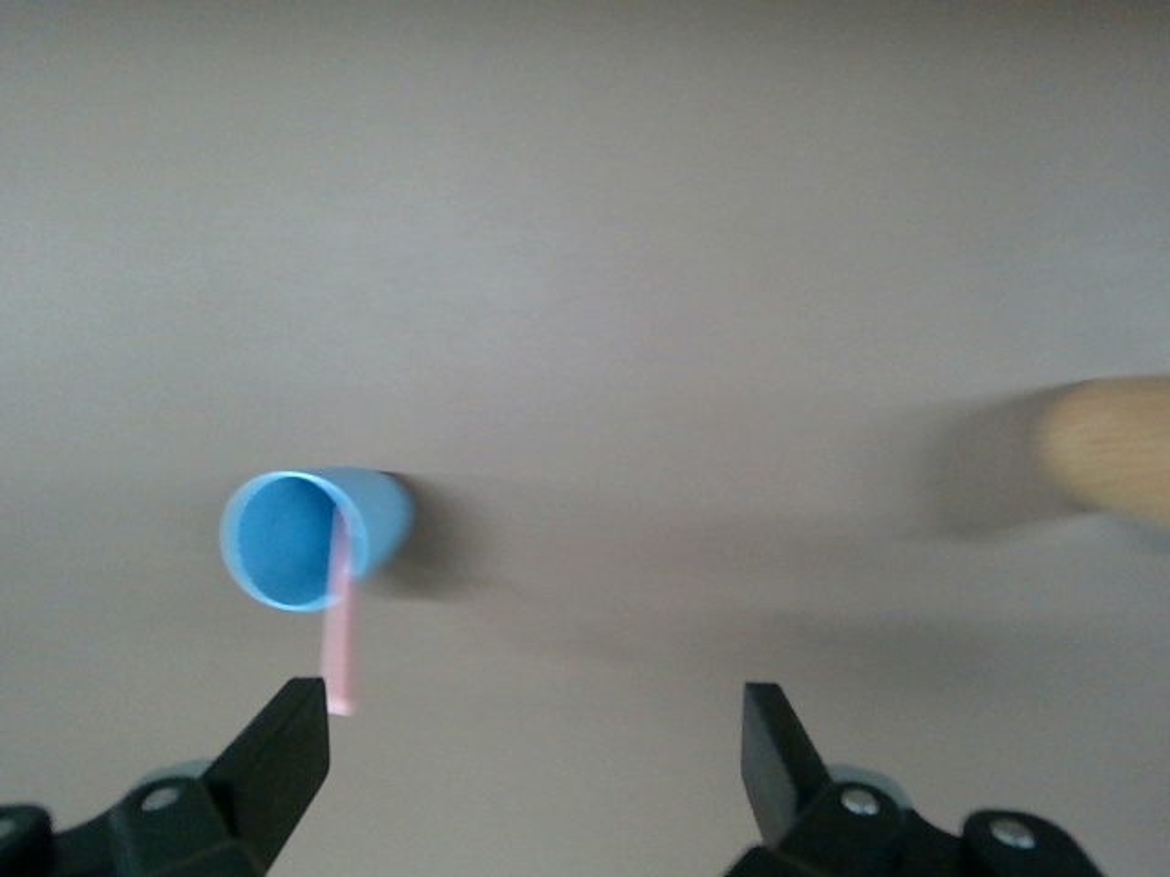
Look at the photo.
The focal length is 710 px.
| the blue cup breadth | 0.11m |
